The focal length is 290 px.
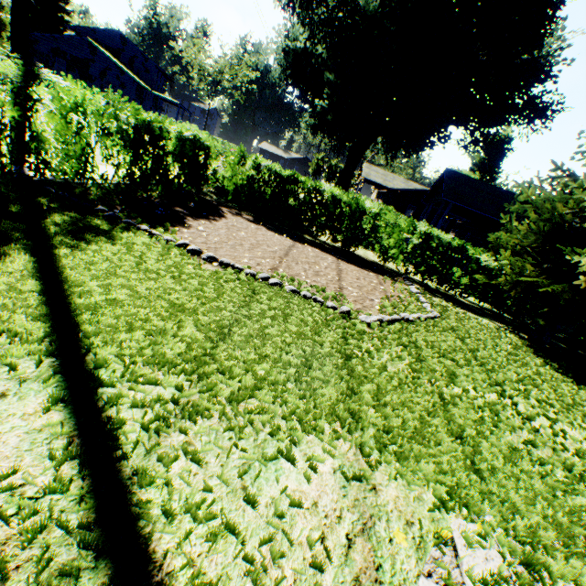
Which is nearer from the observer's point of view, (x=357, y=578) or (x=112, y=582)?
(x=112, y=582)

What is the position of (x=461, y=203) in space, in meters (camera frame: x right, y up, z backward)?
(9.27, 4.93, -16.17)

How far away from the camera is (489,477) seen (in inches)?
105

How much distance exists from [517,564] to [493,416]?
1.95 meters

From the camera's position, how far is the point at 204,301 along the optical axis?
11.7 feet

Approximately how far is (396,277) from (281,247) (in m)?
4.26

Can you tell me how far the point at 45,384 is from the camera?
1.91m

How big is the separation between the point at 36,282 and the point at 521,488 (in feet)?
16.1

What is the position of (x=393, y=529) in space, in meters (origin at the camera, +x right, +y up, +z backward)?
(0.67, -1.59, -1.97)

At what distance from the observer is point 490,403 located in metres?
4.01

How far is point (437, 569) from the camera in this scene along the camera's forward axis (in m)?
1.84

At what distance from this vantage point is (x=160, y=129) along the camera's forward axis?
638 cm

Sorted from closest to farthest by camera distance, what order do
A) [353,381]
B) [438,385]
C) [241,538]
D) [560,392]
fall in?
[241,538]
[353,381]
[438,385]
[560,392]

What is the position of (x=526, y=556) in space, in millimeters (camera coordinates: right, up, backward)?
(1671, -1888, -2102)

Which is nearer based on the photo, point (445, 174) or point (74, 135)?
point (74, 135)

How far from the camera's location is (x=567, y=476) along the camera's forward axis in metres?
3.19

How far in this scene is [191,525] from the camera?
1578 millimetres

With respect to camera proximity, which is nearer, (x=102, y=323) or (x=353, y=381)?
(x=102, y=323)

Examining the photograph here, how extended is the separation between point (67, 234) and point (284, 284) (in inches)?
125

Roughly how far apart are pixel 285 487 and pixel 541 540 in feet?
6.82

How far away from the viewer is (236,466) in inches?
77.2

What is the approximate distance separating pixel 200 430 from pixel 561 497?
11.2ft

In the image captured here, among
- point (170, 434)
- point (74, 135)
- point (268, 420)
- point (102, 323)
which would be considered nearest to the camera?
point (170, 434)
